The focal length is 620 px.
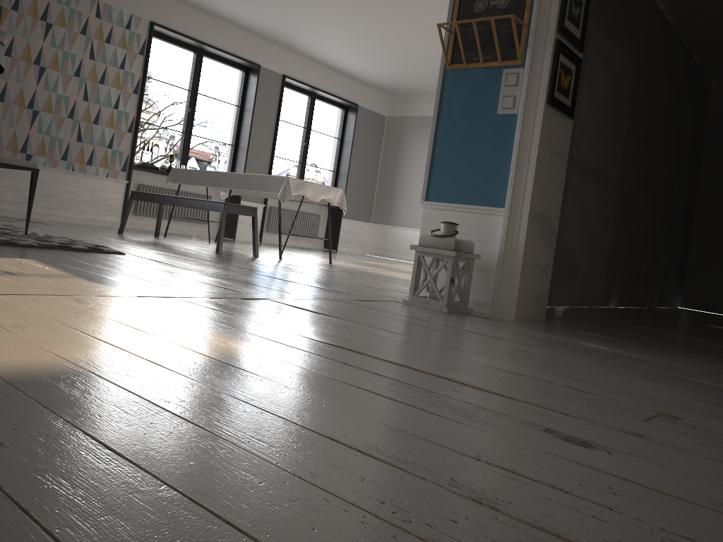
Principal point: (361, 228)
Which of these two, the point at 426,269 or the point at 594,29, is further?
the point at 594,29

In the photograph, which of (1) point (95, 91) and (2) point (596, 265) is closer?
(2) point (596, 265)

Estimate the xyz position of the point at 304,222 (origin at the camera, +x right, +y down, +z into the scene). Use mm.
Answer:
(-967, -97, 10628)

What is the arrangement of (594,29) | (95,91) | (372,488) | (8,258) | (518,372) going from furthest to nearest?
(95,91)
(594,29)
(8,258)
(518,372)
(372,488)

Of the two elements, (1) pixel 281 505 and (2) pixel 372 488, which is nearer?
(1) pixel 281 505

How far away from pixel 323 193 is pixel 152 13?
365 cm

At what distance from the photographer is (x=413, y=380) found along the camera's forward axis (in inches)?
60.2

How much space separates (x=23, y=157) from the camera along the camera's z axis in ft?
22.5

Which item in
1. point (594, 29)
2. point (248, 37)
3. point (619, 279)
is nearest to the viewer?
point (594, 29)

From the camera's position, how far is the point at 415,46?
27.9 feet

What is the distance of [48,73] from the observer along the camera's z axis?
697 centimetres

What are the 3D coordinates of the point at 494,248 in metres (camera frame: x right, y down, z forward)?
(0.74, 0.11, 3.47)

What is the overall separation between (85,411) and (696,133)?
27.9ft

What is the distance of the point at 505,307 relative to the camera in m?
3.36

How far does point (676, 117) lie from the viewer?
7085 mm

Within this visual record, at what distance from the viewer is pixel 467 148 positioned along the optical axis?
365 cm

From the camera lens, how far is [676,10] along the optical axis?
6213 millimetres

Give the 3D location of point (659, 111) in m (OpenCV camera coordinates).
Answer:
(3.14, -1.22, 6.57)

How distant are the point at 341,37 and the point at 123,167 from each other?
337cm

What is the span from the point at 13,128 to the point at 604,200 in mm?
6096

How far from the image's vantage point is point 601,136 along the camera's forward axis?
209 inches

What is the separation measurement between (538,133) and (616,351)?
1241mm

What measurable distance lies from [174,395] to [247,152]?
832 centimetres
